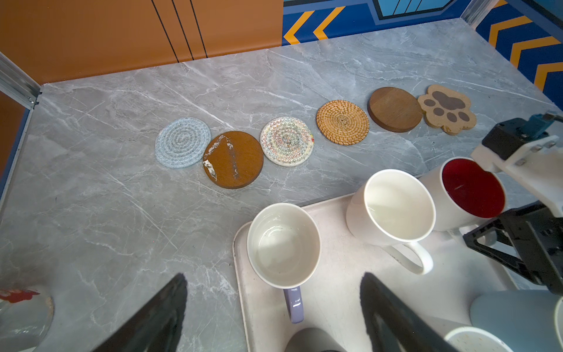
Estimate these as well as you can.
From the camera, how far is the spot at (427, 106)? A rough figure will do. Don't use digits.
four hundred twenty-four millimetres
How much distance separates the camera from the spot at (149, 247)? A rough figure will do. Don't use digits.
three hundred seven millimetres
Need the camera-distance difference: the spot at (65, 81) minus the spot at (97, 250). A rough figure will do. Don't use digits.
one hundred forty-seven millimetres
